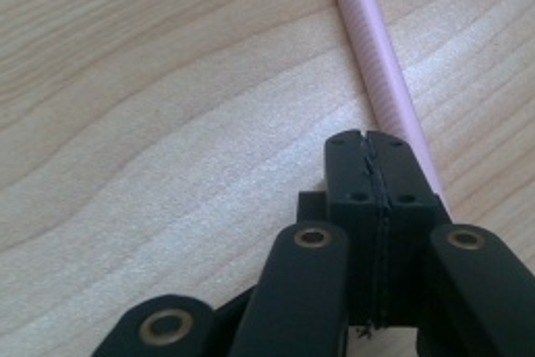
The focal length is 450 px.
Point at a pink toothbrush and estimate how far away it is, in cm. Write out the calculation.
Location: (376, 61)
Edge pixels: (357, 67), (395, 54)
Size in pixels = sqrt((395 - 357)**2 + (67 - 54)**2) = 40 px
Real size ~ 1.1 cm
Distance from the camera = focal length * real size / size in pixels = 450 * 1.1 / 40 = 12.4 cm
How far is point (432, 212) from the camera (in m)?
0.08
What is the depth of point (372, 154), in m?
0.10
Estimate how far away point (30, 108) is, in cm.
10.9
